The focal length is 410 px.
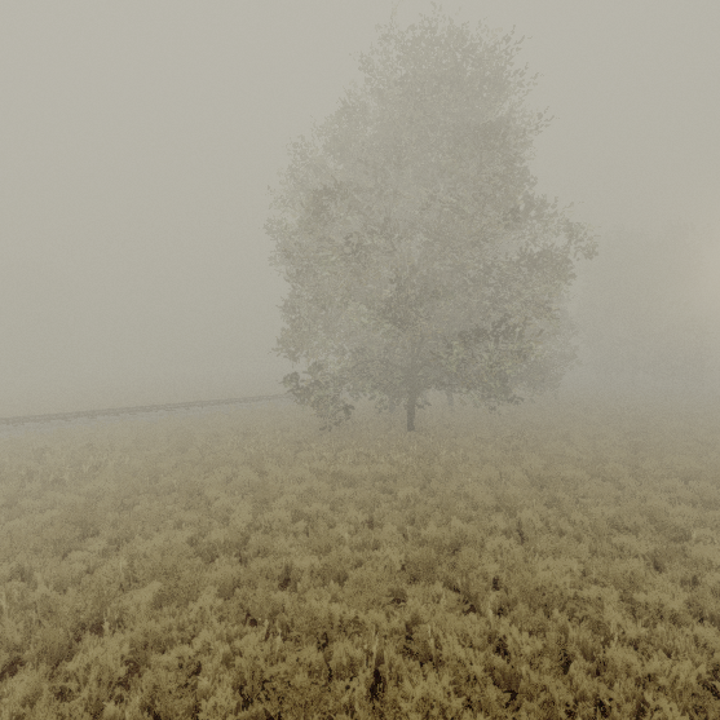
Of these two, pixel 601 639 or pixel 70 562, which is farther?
pixel 70 562

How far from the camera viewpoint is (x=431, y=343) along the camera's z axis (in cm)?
2186

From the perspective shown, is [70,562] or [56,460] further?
[56,460]

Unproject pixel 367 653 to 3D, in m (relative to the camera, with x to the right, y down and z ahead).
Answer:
(0.10, 3.93, 5.79)

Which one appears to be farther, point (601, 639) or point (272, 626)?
point (272, 626)

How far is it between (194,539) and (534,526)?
775cm

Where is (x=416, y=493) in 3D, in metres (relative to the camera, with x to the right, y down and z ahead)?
(1.47, 3.43, 11.02)

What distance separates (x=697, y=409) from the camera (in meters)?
29.6

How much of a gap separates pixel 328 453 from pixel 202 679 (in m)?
10.3

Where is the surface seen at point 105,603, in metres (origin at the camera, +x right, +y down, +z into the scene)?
(-4.04, 3.83, 6.65)

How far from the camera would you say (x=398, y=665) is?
18.2 ft

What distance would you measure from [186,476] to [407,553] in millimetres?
7818

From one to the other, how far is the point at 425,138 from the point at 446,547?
14.3m

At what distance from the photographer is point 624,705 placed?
4875 mm

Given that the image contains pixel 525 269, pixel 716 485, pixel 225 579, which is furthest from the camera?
pixel 525 269

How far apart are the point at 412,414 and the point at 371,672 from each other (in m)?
14.8

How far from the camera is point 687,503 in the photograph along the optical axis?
37.6 ft

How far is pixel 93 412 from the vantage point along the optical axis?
24.1 m

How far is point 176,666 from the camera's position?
209 inches

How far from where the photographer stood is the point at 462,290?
64.5ft

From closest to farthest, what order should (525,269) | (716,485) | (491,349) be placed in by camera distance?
(716,485)
(491,349)
(525,269)

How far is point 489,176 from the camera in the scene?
554 inches
